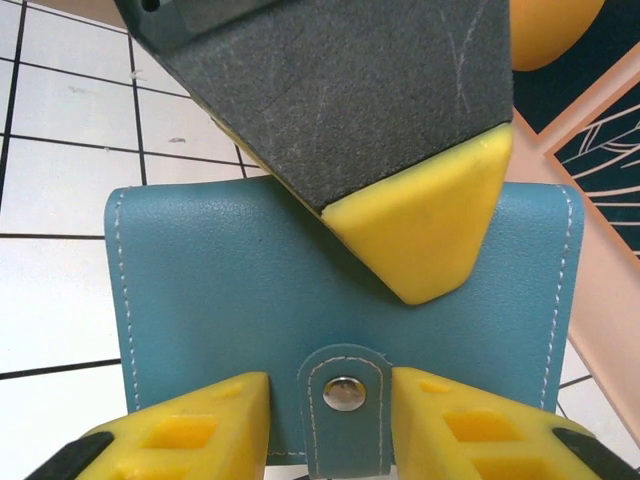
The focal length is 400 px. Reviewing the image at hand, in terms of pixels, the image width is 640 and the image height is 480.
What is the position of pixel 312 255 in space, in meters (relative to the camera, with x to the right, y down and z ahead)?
(-0.002, 0.002, 0.085)

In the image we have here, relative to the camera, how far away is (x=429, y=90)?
6.2 centimetres

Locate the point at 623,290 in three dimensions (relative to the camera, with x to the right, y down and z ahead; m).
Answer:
(0.389, 0.059, 0.501)

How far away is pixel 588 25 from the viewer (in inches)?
21.46

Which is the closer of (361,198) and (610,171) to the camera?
(361,198)

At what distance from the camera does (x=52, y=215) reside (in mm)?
295

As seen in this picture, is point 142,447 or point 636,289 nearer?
point 142,447

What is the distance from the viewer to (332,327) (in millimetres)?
88

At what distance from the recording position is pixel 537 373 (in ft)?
0.30

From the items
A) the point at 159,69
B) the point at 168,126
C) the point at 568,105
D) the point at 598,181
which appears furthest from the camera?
the point at 568,105

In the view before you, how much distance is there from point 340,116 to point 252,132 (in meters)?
0.01

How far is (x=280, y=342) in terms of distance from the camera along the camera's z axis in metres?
0.09

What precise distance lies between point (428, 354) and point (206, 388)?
4.9 centimetres

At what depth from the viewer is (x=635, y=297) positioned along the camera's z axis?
490 mm

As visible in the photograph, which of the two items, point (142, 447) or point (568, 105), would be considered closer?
point (142, 447)

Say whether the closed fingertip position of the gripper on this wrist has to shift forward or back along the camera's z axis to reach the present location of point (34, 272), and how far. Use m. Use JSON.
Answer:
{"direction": "forward", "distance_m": 0.173}

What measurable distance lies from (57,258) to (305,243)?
0.27 meters

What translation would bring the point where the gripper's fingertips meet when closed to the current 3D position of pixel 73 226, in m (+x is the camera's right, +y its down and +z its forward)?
(-0.189, -0.048, 0.204)

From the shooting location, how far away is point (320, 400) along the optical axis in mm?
89

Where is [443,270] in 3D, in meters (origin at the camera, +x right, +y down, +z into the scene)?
(0.025, 0.005, 0.079)

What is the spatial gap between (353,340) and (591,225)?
0.58 m

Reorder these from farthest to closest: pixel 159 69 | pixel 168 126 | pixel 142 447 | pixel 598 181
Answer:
1. pixel 598 181
2. pixel 159 69
3. pixel 168 126
4. pixel 142 447

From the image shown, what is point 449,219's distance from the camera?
70 mm

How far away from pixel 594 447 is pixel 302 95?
2.67 inches

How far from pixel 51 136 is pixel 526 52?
659mm

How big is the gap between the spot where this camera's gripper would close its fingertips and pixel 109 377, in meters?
0.21

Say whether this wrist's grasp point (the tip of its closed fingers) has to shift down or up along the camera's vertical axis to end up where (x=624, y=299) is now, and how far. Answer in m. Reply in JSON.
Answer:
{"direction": "down", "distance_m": 0.036}
